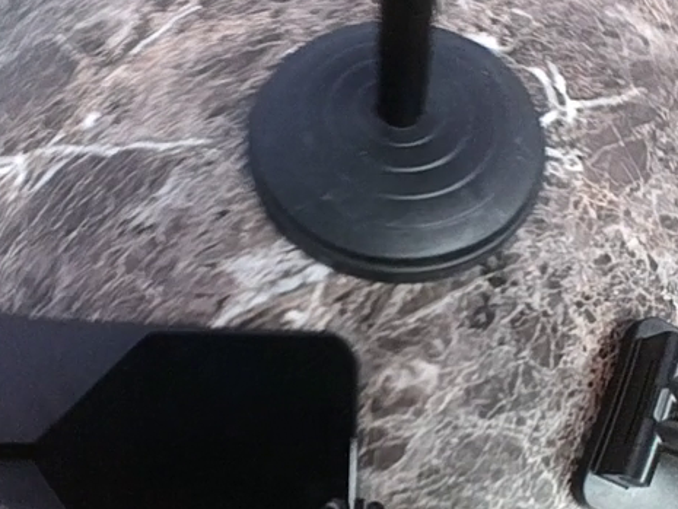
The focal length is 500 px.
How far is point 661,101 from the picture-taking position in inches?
7.62

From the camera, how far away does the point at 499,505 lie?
139 mm

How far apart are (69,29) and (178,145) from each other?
0.391 ft

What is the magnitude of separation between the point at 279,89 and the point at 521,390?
0.450 feet

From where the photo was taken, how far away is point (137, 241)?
179 millimetres

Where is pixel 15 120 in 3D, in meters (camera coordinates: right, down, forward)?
(-0.161, -0.067, 0.207)

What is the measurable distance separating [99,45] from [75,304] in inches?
5.38

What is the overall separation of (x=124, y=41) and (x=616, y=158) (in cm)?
23.5

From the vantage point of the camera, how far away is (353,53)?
18.5 cm

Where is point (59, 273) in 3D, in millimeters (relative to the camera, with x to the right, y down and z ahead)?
(-110, 7, 176)

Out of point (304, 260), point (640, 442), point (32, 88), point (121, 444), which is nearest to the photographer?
point (640, 442)

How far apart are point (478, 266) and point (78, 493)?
6.26 inches

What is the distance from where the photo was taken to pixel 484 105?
171mm

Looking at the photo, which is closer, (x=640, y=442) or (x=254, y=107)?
(x=640, y=442)

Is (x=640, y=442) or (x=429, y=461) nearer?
(x=640, y=442)

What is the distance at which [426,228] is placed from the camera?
0.517ft

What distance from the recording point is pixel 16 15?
0.24m

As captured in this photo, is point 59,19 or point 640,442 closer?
point 640,442

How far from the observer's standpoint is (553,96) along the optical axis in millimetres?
195

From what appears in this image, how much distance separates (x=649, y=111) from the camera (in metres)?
0.19

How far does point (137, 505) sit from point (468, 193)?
0.15m

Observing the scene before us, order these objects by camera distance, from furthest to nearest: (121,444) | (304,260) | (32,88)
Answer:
1. (32,88)
2. (304,260)
3. (121,444)

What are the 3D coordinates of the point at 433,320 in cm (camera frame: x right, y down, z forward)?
(3.1, 2.2, 16.3)
